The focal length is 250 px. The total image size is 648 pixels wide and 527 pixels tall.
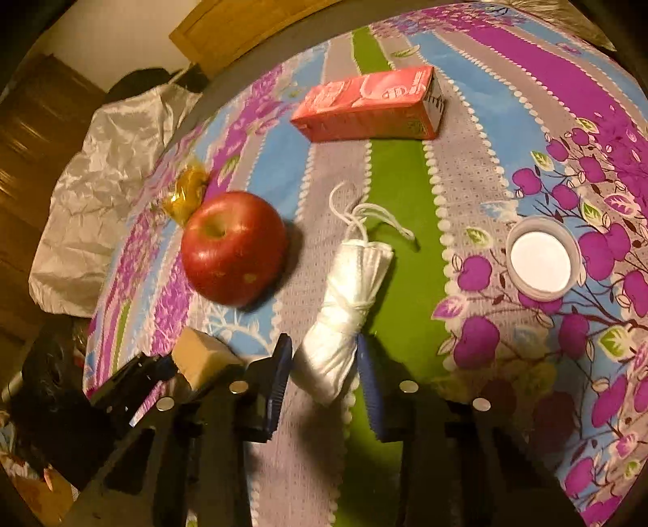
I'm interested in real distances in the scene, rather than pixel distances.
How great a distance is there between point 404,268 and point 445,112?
132 mm

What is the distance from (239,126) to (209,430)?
41.8 centimetres

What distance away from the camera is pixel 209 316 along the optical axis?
0.627 feet

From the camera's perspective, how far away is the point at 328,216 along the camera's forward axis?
166mm

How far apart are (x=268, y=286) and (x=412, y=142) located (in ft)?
0.47

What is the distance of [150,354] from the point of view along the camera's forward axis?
0.23 metres

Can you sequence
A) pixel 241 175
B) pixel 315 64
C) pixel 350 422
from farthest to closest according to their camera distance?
pixel 315 64
pixel 241 175
pixel 350 422

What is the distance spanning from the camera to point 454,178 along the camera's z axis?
0.411ft

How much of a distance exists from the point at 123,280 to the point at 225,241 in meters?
0.47

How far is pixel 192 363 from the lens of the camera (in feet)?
0.44

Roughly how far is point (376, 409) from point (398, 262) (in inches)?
3.03

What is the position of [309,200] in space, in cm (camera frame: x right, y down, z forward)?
(-1.0, -5.8, 18.3)

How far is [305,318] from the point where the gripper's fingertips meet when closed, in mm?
23

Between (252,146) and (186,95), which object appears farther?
(186,95)

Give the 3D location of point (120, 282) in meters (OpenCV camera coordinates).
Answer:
(-0.453, 0.013, 0.421)

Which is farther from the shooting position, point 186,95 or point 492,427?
point 186,95

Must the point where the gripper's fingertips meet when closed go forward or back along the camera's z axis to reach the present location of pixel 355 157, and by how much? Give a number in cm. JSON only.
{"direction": "forward", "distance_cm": 4.4}

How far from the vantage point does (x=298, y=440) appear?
4.46 inches

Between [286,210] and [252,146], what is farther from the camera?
[252,146]

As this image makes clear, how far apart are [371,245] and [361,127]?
10.4 cm

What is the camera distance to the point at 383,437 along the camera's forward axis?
66 mm

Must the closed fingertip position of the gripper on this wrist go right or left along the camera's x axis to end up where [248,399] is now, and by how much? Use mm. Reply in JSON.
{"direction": "left", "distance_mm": 27}

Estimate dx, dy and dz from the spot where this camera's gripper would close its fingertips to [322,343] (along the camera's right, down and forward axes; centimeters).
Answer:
(-0.1, -0.6, -1.6)

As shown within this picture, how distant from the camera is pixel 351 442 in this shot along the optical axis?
0.10 m

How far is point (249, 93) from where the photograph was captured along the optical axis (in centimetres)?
40.6

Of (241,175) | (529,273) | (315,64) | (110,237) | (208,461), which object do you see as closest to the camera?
(208,461)

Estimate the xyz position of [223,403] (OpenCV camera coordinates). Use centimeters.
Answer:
(-3.3, 4.2, 7.0)
